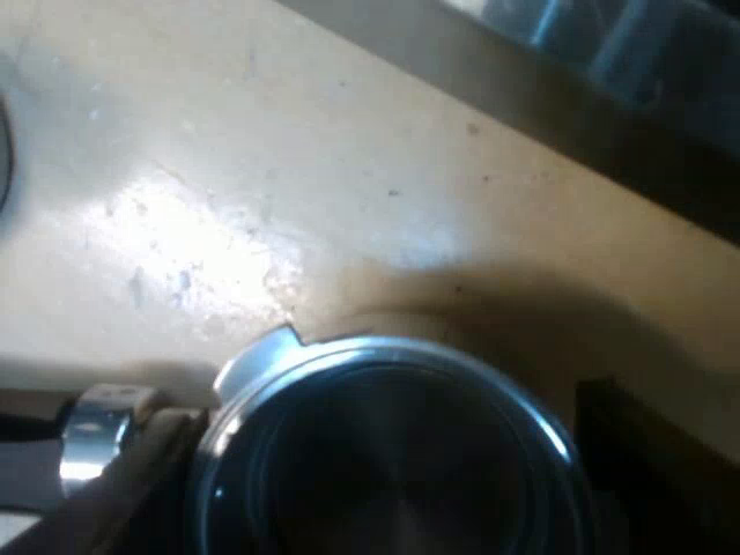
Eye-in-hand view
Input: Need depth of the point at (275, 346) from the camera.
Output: 10.4 centimetres
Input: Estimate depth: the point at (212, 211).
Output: 14.0 centimetres
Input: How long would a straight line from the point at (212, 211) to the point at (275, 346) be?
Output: 4.7 centimetres
